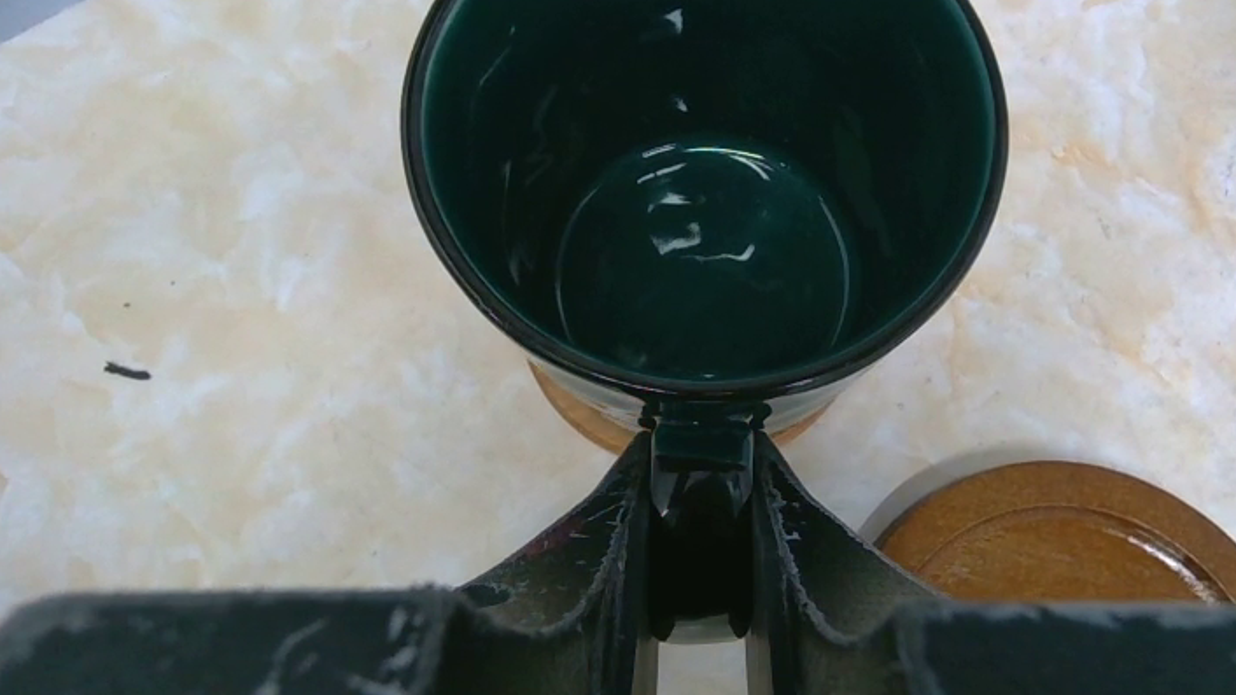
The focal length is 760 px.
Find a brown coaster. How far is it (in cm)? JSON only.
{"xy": [1044, 531], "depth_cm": 17.5}
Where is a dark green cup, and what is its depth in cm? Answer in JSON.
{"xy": [702, 97], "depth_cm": 15.9}
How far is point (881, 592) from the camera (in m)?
0.074
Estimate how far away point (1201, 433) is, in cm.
19.4
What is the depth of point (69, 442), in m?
0.186
